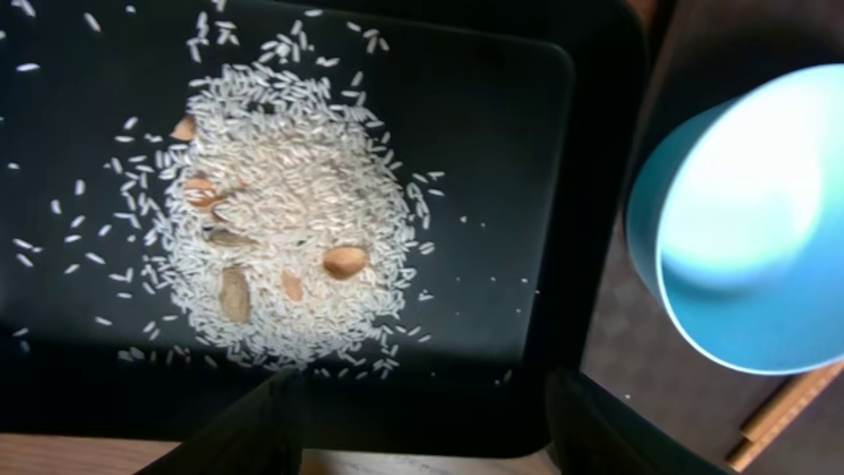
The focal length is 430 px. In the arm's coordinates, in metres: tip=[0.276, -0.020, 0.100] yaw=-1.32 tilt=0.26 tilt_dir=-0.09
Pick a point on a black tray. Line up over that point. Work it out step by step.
Black tray: pixel (472, 87)
Spot straight below the gripper: (402, 263)
Offset right in the picture ≈ 0.030 m
Offset up in the picture ≈ 0.078 m
Picture right, in the arm's axes = (cos(yaw), sin(yaw)) = (cos(-1.32), sin(-1.32)) = (0.248, -0.969)
Picture up, in the arm's axes = (-sin(yaw), cos(yaw)) = (0.969, 0.248)
Move = offset right × picture right + offset up × picture up = 0.030 × (0.248, -0.969) + 0.078 × (0.969, 0.248) = (0.083, -0.010) m
Goal = tip + move = (0.276, -0.020) + (0.083, -0.010) = (0.359, -0.030) m
Distance to move = √(0.083² + (-0.010)²) = 0.084 m
Lined up before moving (within 0.02 m)? 0.084 ≥ 0.02, so no
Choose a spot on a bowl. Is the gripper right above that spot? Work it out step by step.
Bowl: pixel (733, 223)
Spot straight below the gripper: (402, 263)
Offset right in the picture ≈ 0.161 m
Offset up in the picture ≈ 0.019 m
Picture right, in the arm's axes = (cos(yaw), sin(yaw)) = (cos(-1.32), sin(-1.32)) = (0.248, -0.969)
Picture up, in the arm's axes = (-sin(yaw), cos(yaw)) = (0.969, 0.248)
Move = offset right × picture right + offset up × picture up = 0.161 × (0.248, -0.969) + 0.019 × (0.969, 0.248) = (0.058, -0.151) m
Goal = tip + move = (0.276, -0.020) + (0.058, -0.151) = (0.334, -0.171) m
Distance to move = √(0.058² + (-0.151)²) = 0.162 m
Lined up (within 0.02 m)? 0.162 ≥ 0.02, so no
